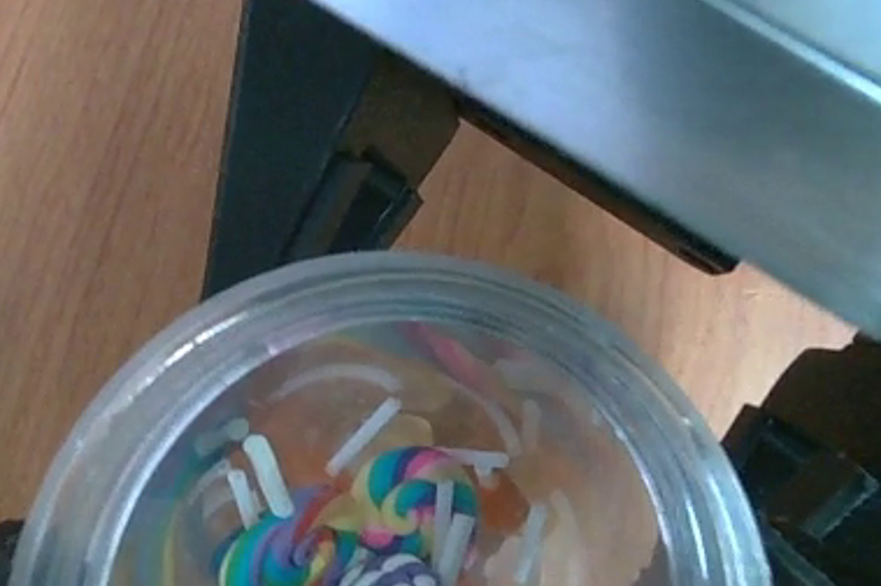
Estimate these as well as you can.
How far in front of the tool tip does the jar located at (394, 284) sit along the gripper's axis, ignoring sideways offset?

About 1.0 cm

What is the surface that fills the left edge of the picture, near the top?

It is a brown surface with a wood grain.

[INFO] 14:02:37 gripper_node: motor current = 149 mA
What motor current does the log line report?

149 mA

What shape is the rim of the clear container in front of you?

The rim of the clear container is round.

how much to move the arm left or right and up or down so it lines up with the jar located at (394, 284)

Left by 0.0 cm, up by 2.9 cm

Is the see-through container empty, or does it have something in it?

It has things in it.

